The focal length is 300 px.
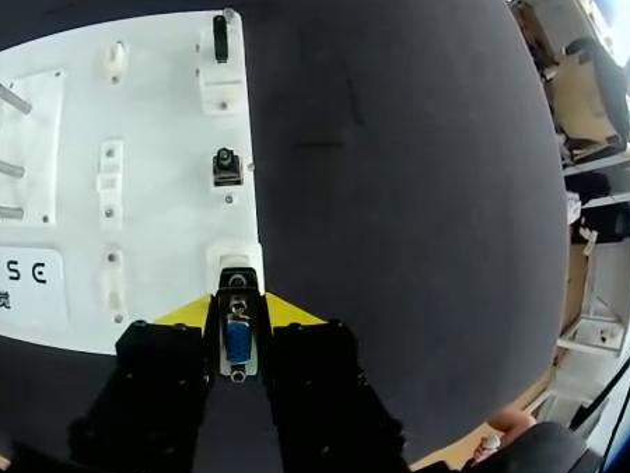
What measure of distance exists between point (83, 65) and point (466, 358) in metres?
0.435

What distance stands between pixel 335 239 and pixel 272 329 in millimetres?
130

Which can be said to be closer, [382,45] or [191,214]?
[191,214]

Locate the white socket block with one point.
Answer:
(235, 260)

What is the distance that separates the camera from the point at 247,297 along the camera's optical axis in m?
0.106

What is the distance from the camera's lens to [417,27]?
23.7cm

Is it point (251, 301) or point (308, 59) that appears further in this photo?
point (308, 59)

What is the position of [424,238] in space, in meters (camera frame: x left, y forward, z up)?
(-0.092, 0.236, -0.004)

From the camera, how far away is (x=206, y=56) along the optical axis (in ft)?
0.494

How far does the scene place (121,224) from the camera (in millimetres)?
157

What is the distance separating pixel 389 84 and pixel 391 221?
0.115 metres

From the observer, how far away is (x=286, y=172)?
0.649 feet

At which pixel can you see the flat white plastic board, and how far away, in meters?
(157,144), 0.163 meters

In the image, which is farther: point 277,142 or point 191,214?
point 277,142

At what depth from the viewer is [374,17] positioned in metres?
0.221

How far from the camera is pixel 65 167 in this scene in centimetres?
14.2

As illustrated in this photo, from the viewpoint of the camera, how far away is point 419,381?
0.803ft

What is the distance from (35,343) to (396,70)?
1.234 feet

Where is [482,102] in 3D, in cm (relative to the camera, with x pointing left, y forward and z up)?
(-19.1, 26.2, 13.2)
